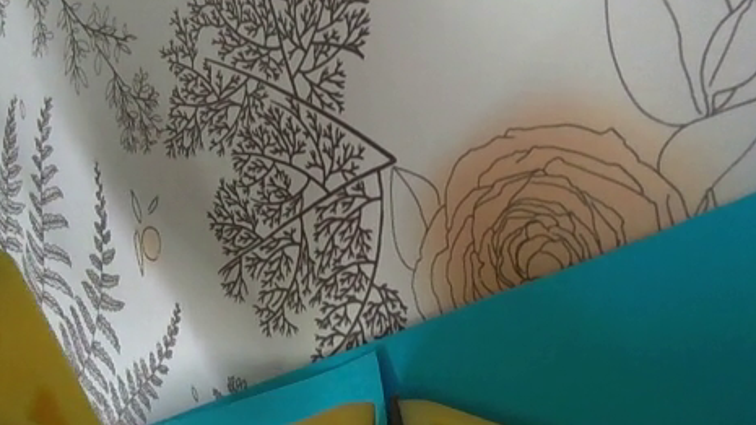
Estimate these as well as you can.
> What length does the peach rose at (x=542, y=199) have? Reply in plain English.
About 34 millimeters, I think.
> How wide should I open the fingers to get around the peach rose at (x=542, y=199)? Reply in plain English.
About 20 millimeters, judging by the image.
> Give me the range from the camera to the peach rose at (x=542, y=199). Reply in plain English.
Looks like 85 millimeters.
> Tell me the distance from the viewpoint to the creased teal-blue paper sheet at (x=716, y=357). Reply in plain English.
Close to 71 millimeters.
